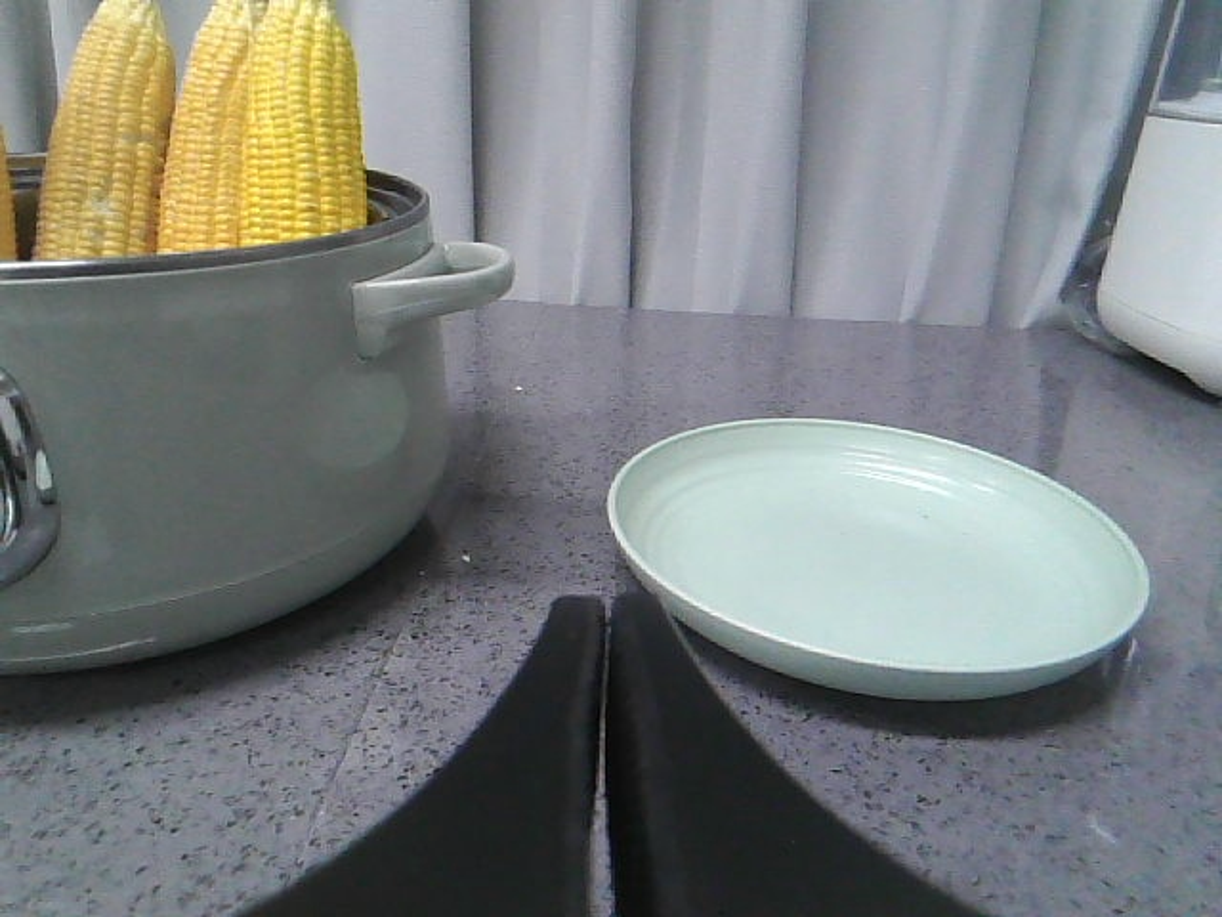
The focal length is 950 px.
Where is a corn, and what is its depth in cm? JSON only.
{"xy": [117, 106], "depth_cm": 39.4}
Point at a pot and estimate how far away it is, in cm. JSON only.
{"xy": [222, 419], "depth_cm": 27.2}
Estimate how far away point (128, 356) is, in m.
0.254
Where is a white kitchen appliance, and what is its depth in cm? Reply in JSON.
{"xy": [1159, 287], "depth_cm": 61.5}
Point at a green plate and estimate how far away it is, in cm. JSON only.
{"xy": [863, 558], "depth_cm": 38.5}
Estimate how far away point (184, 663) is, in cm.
31.4
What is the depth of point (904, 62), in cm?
69.6
